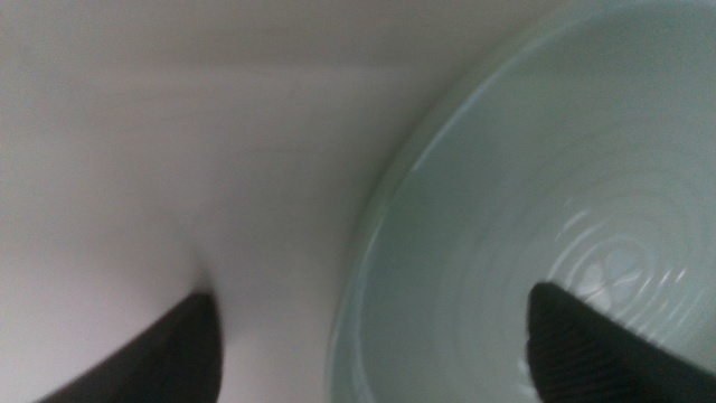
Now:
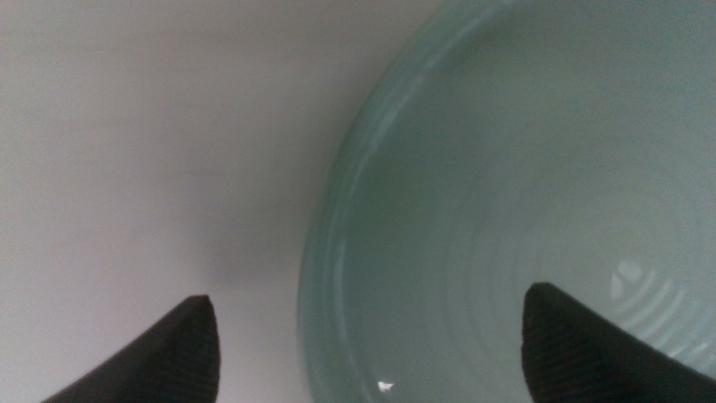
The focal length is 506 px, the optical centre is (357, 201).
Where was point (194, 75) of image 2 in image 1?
[269, 32]
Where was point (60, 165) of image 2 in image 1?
[113, 137]
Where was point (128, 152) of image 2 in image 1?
[192, 122]
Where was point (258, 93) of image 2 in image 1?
[340, 54]
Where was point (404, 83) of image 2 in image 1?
[492, 44]
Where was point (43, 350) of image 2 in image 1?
[92, 346]
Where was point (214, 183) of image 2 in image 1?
[287, 155]
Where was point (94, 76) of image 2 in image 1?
[153, 31]
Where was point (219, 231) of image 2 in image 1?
[291, 208]
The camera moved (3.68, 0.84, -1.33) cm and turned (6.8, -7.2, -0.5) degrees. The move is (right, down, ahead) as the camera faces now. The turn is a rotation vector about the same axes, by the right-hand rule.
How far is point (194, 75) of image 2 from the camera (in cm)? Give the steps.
Match in image 1: (269, 32)
Lens distortion: small
With the camera's turn undone = (269, 32) rotated by (-6.8, 7.2, 0.5) degrees = (336, 98)
Disparity in x = 336 - 194 = 142 px
Pixels from centre = 336 - 357 = -21 px
Depth = (focal length * move right - pixels from centre * move ahead) / disparity = (506 * 3.68 - (-21) * (-1.33)) / 142 = (1862.08 - 27.93) / 142 = 1834.15 / 142 = 12.9 cm
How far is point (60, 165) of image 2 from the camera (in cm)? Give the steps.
Match in image 1: (113, 137)
Lens distortion: small
With the camera's turn undone = (113, 137) rotated by (-6.8, 7.2, 0.5) degrees = (189, 197)
Disparity in x = 189 - 60 = 129 px
Pixels from centre = 189 - 357 = -168 px
Depth = (focal length * move right - pixels from centre * move ahead) / disparity = (506 * 3.68 - (-168) * (-1.33)) / 129 = (1862.08 - 223.44) / 129 = 1638.64 / 129 = 12.7 cm
